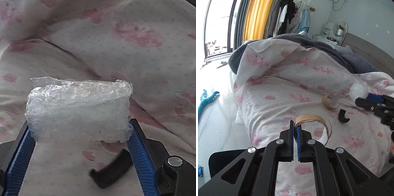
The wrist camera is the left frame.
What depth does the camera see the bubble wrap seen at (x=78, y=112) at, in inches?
4.1 in

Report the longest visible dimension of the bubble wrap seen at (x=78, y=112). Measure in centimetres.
5.8 cm

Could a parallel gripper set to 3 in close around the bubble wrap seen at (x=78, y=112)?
Yes

